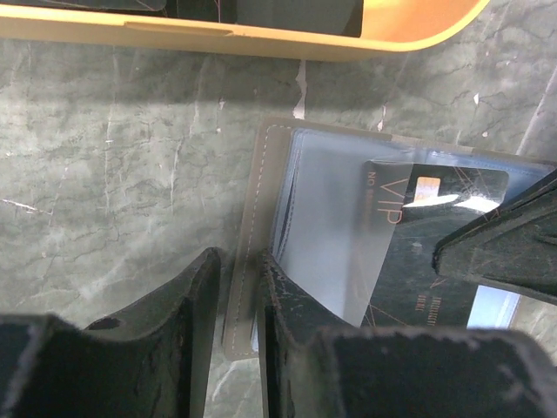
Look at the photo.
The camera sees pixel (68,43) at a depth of 0.11 m.
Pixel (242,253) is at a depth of 0.15 m.
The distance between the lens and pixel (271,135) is 0.15 m.
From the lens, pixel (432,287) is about 0.17 m away.
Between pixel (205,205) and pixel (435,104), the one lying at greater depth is pixel (435,104).
